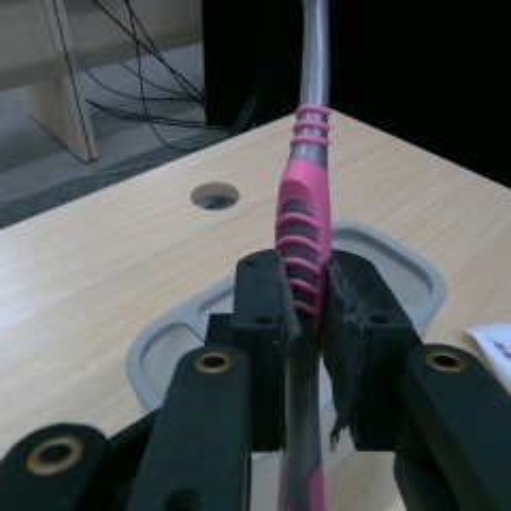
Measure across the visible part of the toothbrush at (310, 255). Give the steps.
Real span ≈ 1.1 cm
Edges: (282, 255), (328, 255)
Span in the image = 328 − 282 = 46 px
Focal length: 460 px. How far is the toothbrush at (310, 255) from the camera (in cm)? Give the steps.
Distance from the camera = focal length × real span / span in the image = 460 × 1.1 / 46 = 11.0 cm
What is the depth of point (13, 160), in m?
1.668
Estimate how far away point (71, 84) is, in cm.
148.0
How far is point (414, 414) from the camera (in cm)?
7.0
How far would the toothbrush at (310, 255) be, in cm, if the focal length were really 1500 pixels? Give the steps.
Distance from the camera = focal length × real span / span in the image = 1500 × 1.1 / 46 = 35.9 cm
